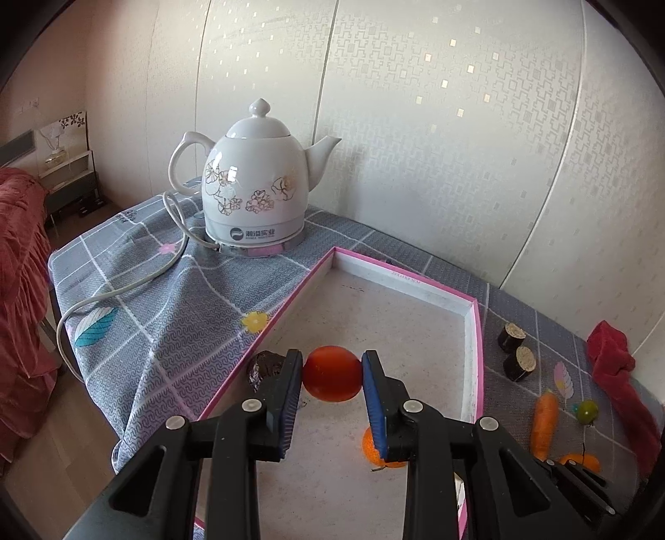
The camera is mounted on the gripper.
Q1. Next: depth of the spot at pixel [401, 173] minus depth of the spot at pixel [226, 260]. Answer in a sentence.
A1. The additional distance from the camera to the spot at pixel [401, 173], beyond the spot at pixel [226, 260], is 0.050 meters.

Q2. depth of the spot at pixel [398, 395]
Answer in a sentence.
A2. From where the picture was taken, the spot at pixel [398, 395] is about 0.083 meters away.

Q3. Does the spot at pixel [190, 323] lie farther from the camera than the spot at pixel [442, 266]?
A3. nope

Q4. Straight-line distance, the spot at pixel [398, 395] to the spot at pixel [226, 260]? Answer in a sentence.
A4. The distance from the spot at pixel [398, 395] to the spot at pixel [226, 260] is 0.283 meters.

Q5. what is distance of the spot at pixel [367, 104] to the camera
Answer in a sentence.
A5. In this image, the depth of the spot at pixel [367, 104] is roughly 0.318 meters.

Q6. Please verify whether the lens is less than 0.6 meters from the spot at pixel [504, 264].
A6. yep

